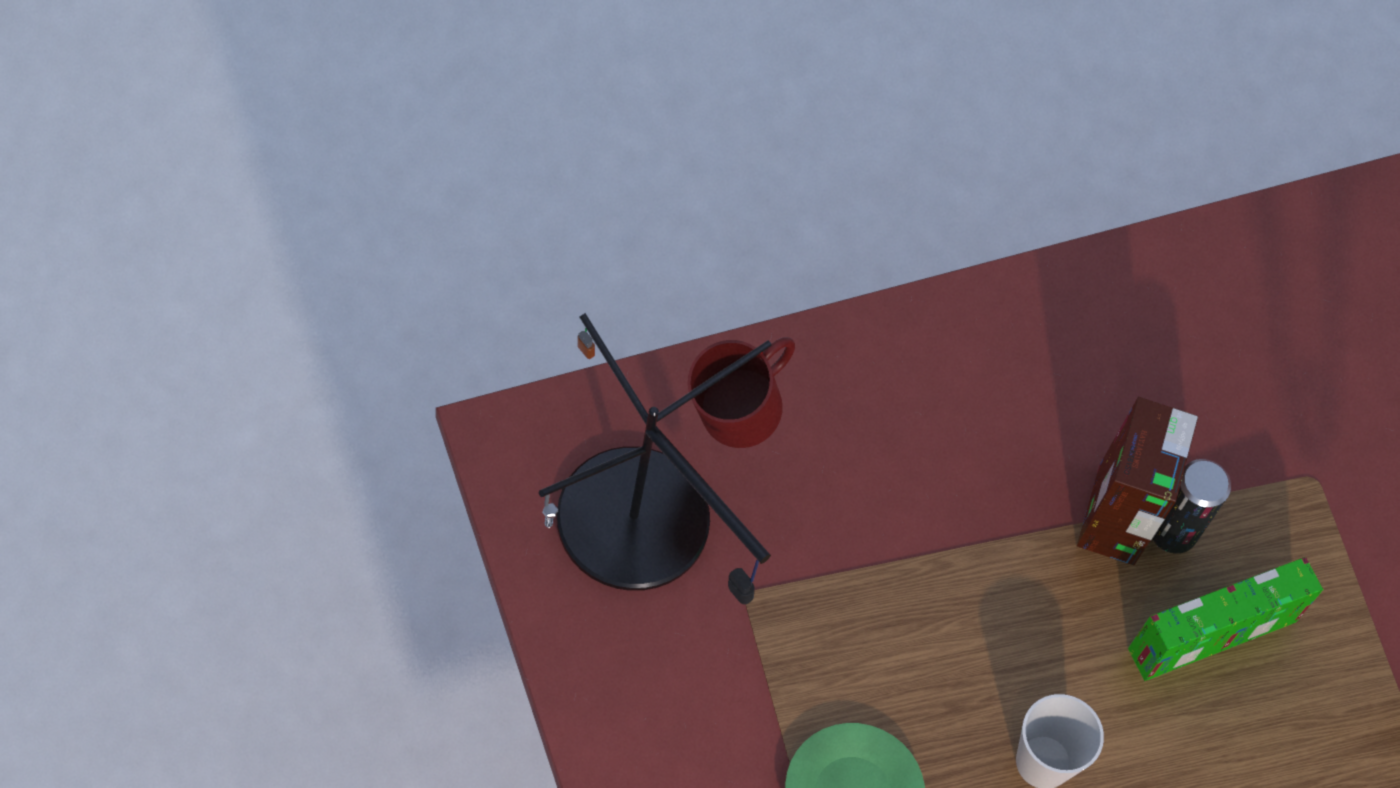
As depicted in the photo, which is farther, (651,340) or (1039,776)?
(651,340)

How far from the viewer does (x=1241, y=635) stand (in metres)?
2.76

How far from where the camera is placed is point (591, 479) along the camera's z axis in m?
2.79

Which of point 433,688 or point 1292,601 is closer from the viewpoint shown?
point 1292,601

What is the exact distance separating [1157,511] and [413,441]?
1.39 metres

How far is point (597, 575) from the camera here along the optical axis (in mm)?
2744

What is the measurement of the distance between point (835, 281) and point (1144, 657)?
1.32m

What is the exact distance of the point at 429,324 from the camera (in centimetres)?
386.7

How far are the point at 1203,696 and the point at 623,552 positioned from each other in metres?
0.61

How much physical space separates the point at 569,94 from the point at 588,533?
56.22 inches

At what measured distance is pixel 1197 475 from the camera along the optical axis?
272.1 cm

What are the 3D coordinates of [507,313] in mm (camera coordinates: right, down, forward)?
(-279, -117, 3887)

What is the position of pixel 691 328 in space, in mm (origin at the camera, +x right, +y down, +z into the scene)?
(-12, -95, 3905)

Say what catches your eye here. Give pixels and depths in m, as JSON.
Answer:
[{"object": "mug", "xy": [740, 392], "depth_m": 2.724}]

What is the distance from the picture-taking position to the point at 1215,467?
2.73 metres

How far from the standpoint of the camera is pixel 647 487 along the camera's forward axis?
279.0 cm

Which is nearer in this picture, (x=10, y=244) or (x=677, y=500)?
(x=677, y=500)

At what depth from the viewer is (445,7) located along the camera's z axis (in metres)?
4.10
